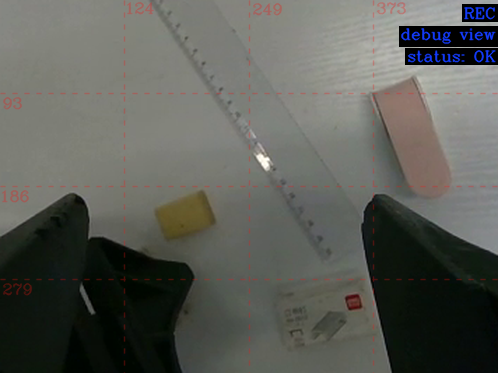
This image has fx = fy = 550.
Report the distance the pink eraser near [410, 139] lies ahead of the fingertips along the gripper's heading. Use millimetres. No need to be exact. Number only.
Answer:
100
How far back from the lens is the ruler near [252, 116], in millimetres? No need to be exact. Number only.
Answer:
339
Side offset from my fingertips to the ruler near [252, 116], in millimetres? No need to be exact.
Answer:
right: 16
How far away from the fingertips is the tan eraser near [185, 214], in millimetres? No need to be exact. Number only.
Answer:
197
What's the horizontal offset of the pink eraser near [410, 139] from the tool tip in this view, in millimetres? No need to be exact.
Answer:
right: 96
